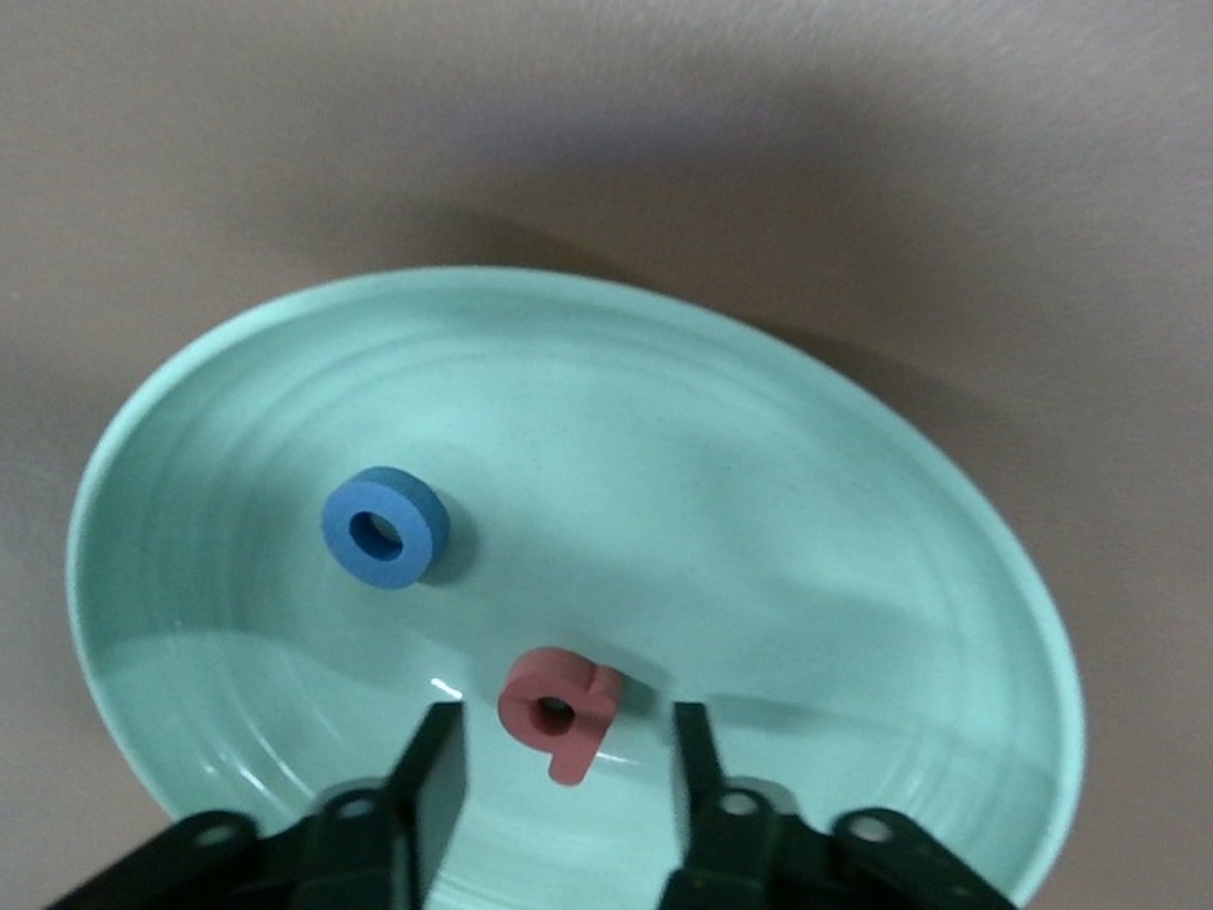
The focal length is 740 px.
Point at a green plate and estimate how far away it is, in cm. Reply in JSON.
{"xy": [910, 571], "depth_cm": 13.1}
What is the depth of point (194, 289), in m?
0.14
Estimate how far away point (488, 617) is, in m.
0.16
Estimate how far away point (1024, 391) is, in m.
0.12
